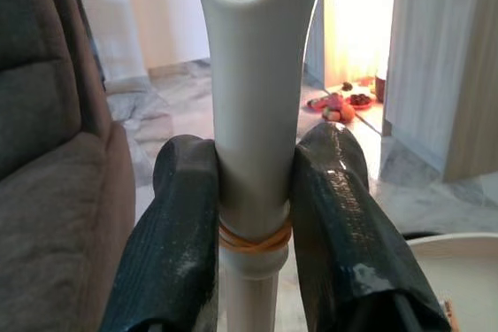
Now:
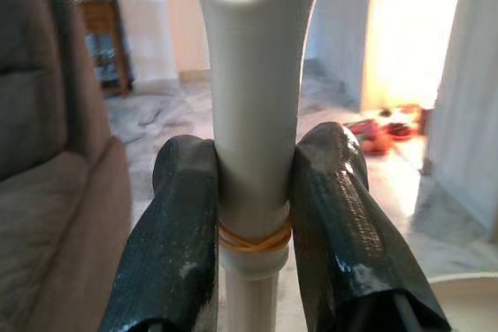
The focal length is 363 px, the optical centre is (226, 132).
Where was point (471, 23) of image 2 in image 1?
out of view
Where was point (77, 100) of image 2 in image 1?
[86, 86]
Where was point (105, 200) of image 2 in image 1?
[121, 173]
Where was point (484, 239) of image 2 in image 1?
[439, 180]
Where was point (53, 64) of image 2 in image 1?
[63, 54]
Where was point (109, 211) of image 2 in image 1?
[125, 183]
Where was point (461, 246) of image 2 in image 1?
[421, 187]
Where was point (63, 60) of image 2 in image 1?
[70, 51]
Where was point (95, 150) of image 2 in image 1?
[104, 131]
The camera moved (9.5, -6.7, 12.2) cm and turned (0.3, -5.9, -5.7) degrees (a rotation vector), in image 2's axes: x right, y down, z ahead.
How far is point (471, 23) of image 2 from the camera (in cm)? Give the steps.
Match in image 1: out of view, so can't triangulate
Estimated depth ≈ 109.0 cm
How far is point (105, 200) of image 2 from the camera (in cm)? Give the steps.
Match in image 1: (121, 173)
Lens distortion: small
Corrected for the turn = (121, 173) rotated by (-0.3, 5.9, 5.7) degrees = (157, 165)
Disparity in x = 157 − 105 = 52 px
Pixels from centre = 157 − 226 = -69 px
Depth = (focal length × move right − pixels from centre × move ahead) ÷ disparity = (363 × 9.5 − (-69) × 12.2) ÷ 52 = (3448.5 − (-841.8)) ÷ 52 = 4290.3 ÷ 52 = 82.5 cm
